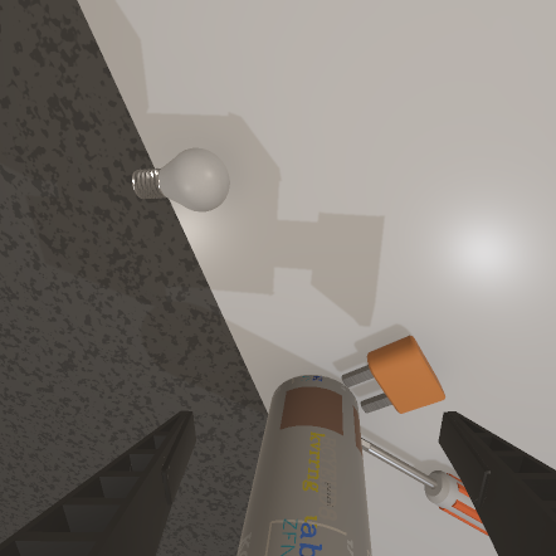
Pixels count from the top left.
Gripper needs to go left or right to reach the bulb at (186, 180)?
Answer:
left
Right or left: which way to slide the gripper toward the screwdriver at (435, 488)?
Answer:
right
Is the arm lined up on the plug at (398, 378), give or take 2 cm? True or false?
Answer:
false
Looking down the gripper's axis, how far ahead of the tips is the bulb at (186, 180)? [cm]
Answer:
~2.5 cm
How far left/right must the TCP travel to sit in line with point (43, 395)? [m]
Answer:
0.188 m left
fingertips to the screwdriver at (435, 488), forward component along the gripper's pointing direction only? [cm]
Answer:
~5.3 cm
